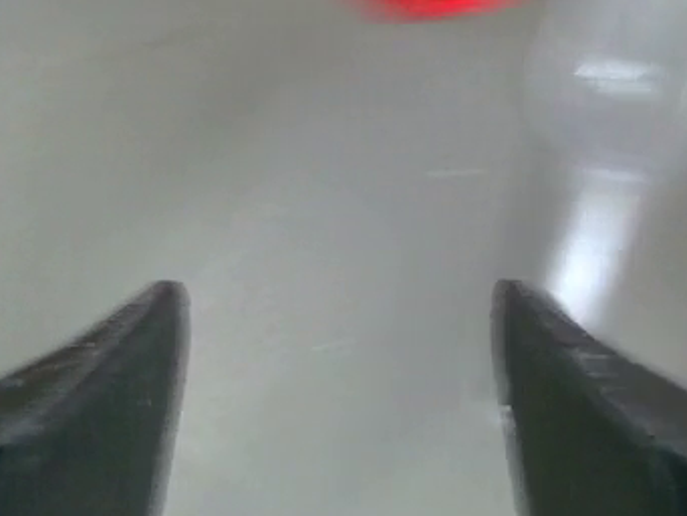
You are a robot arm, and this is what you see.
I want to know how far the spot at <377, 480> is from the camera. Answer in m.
0.336 m.

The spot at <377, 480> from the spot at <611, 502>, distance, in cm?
25.7 cm.

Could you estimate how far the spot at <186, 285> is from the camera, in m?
0.299 m.

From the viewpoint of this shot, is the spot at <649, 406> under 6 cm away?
Nope.

